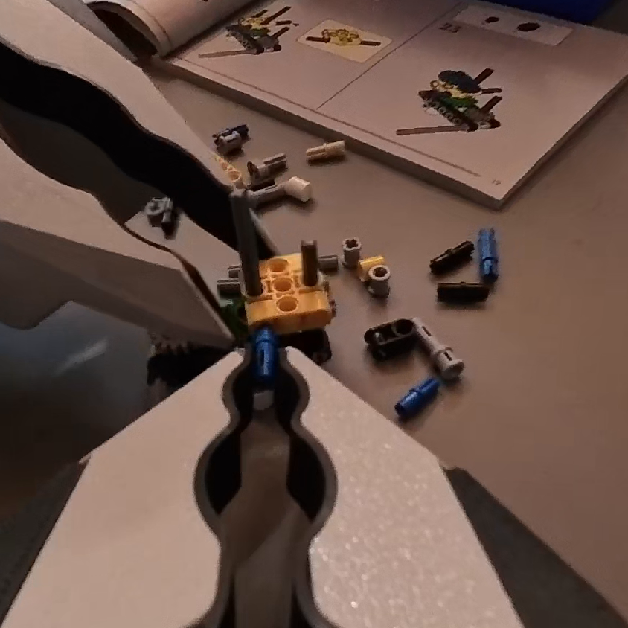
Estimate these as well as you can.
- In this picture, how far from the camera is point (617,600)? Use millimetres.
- about 140 mm
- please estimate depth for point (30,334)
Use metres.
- about 0.208 m
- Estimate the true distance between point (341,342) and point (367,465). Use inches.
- about 4.2 in
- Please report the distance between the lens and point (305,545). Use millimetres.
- about 152 mm
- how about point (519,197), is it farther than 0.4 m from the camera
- nope
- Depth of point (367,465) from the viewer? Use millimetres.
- about 93 mm
